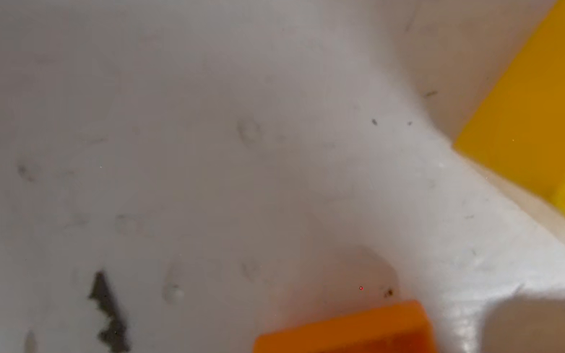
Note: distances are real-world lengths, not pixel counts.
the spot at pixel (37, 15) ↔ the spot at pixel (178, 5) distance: 2.3 centimetres.
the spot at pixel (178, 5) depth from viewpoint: 8.7 centimetres.
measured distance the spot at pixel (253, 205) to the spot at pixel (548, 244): 5.9 centimetres.
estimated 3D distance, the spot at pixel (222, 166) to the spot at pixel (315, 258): 2.4 centimetres.
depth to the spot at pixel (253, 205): 9.3 centimetres.
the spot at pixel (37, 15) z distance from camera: 8.9 centimetres.
